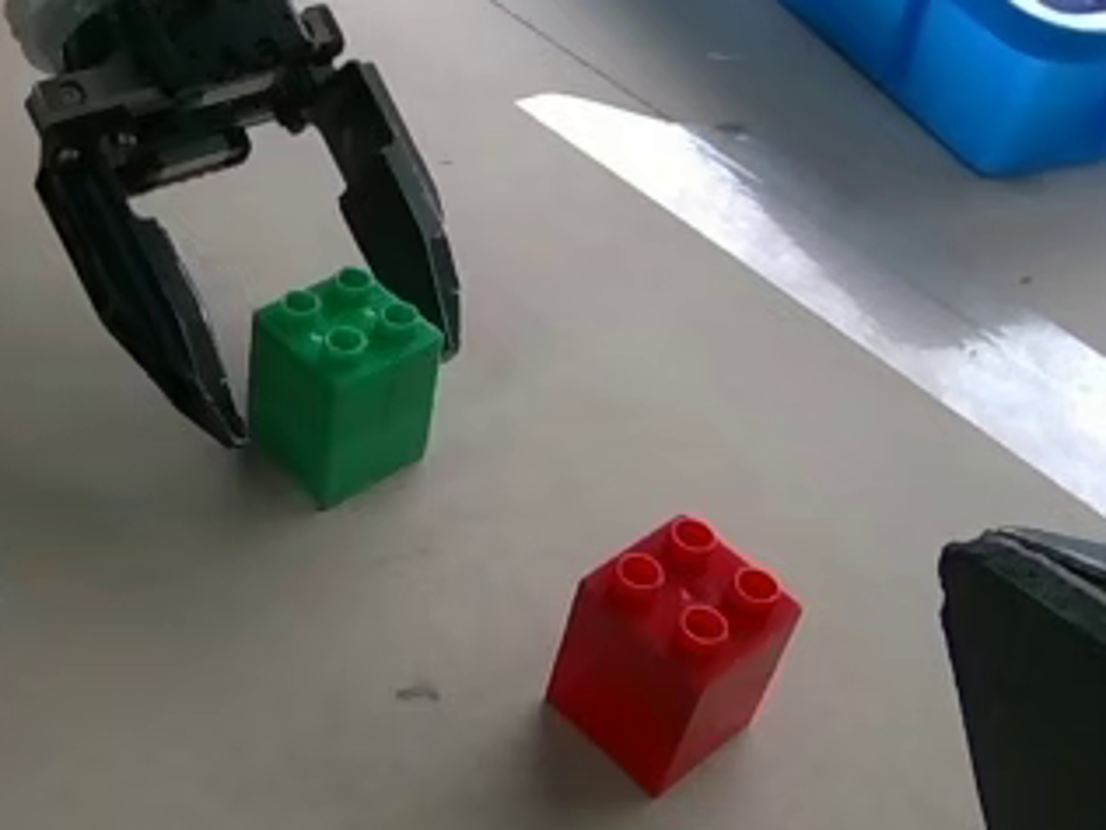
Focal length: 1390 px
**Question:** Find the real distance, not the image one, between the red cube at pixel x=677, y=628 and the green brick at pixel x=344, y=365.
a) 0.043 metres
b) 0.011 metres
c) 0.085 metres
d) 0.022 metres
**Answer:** c

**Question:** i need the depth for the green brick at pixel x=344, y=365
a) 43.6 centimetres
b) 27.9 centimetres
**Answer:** b

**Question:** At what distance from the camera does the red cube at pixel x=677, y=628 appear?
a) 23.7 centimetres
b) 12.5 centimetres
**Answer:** a

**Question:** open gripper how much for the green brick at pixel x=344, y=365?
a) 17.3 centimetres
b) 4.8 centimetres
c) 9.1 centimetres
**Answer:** b

